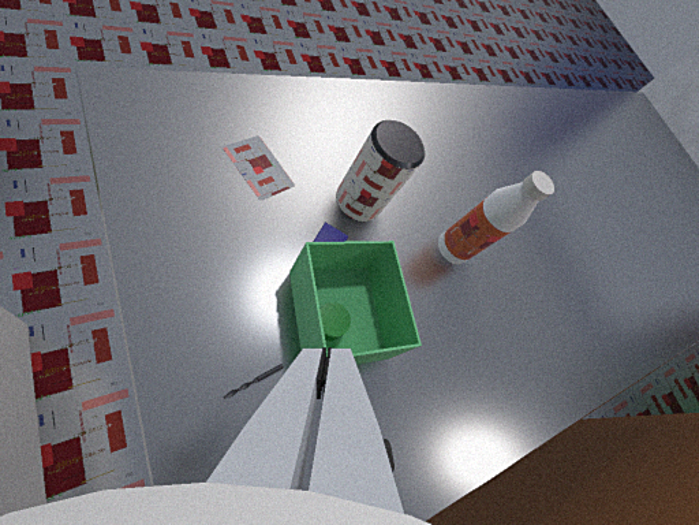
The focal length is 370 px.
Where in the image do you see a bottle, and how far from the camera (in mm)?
[494, 218], 433 mm

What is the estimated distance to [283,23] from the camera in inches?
77.49

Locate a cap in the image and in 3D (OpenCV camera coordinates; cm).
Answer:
[335,320], at (-1.5, 6.2, 39.5)

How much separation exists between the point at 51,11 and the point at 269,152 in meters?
1.705

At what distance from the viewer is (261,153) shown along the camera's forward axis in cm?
47.8

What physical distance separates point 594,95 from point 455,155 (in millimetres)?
570

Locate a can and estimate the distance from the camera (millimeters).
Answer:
(380,170), 402 millimeters

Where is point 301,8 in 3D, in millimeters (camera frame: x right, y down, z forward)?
(-270, -1413, 2075)

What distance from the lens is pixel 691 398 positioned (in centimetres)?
195.0

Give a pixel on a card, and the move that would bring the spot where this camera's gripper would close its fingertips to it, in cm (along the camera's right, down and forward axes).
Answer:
(258, 167), offset (-10.5, -15.7, 31.9)

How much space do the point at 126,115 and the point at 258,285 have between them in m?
0.253

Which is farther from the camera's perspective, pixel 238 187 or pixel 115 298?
pixel 115 298

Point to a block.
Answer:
(329, 234)

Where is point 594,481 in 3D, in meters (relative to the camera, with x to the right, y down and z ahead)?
(0.610, 0.546, 0.927)

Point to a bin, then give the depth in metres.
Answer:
(361, 291), 0.447 metres

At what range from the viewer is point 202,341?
14.30 inches

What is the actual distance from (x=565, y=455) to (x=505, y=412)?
92.6 cm

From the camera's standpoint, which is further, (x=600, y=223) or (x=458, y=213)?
(x=600, y=223)

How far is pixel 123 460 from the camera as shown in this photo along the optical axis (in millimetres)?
1003

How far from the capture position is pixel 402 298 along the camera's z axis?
391 millimetres

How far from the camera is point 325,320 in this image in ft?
1.284

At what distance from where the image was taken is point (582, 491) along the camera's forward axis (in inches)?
35.61

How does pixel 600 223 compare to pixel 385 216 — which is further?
pixel 600 223
